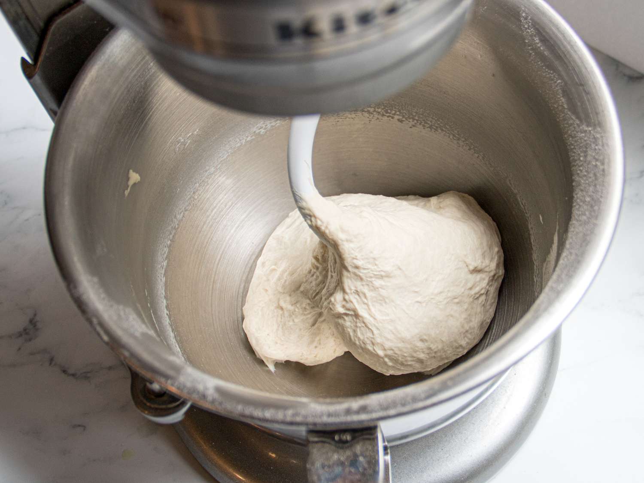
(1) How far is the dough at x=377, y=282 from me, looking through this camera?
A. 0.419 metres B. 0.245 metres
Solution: A.
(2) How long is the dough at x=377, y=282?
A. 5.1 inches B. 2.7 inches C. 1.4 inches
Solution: A.
